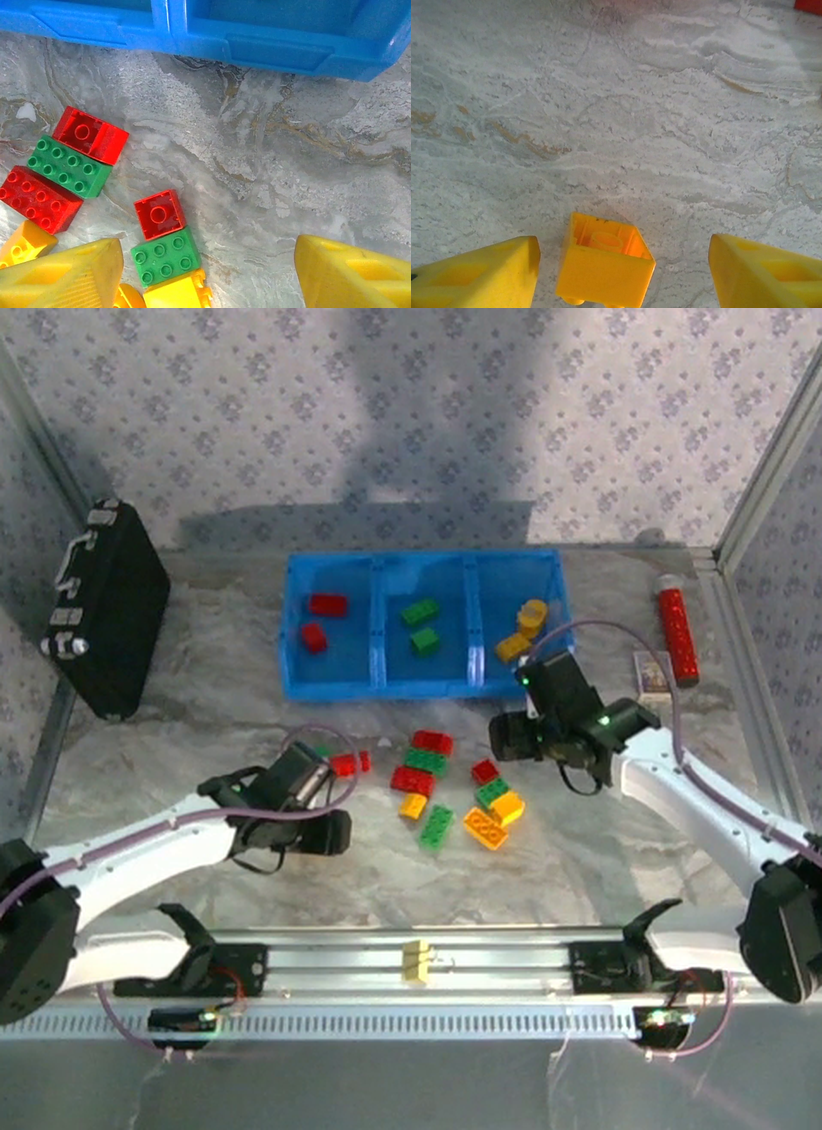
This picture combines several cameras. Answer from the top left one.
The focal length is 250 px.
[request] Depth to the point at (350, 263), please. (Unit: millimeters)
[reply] 70
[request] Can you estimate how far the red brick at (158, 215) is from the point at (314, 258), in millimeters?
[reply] 143
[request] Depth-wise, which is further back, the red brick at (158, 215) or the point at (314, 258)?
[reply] red brick at (158, 215)
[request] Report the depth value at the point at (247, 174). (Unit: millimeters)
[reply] 217
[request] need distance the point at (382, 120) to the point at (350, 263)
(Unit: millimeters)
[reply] 189
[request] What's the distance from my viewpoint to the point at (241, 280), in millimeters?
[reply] 207
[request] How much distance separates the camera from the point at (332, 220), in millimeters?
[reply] 206
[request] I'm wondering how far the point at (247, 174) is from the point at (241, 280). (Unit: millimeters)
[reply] 89
